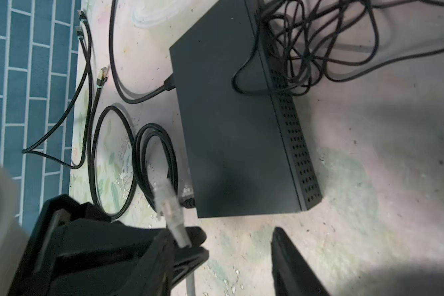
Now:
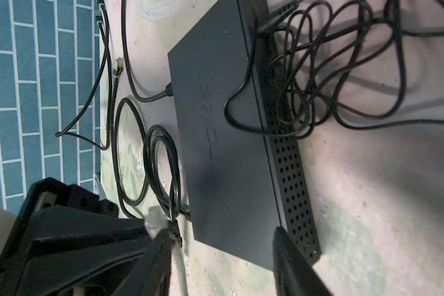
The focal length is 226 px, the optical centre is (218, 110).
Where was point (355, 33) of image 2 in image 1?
[337, 10]
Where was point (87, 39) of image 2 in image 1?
[63, 55]
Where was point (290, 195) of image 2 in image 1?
[295, 144]
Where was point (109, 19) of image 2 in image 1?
[92, 33]
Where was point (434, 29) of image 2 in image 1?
[392, 1]
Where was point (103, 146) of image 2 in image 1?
[75, 164]
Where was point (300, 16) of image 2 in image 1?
[294, 2]
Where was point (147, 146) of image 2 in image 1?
[136, 148]
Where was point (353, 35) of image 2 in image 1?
[335, 12]
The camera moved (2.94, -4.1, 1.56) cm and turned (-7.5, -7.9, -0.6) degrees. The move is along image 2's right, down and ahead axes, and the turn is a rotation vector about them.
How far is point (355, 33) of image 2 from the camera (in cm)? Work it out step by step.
In image 1: (337, 10)
Lens distortion: small, but non-square pixels can throw off triangulation
Depth: about 10.8 cm
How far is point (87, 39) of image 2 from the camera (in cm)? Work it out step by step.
In image 1: (63, 55)
Lens distortion: small
Without the rotation = (63, 55) rotated by (7.5, 7.9, 0.6) degrees = (101, 27)
Parallax in x = 101 - 87 = 14 px
Pixels from centre = 101 - 218 = -117 px
Depth = (focal length * move right - pixels from centre * move ahead) / parallax = (226 * 2.94 - (-117) * 1.56) / 14 = (664.44 - (-182.52)) / 14 = 846.96 / 14 = 60.5 cm
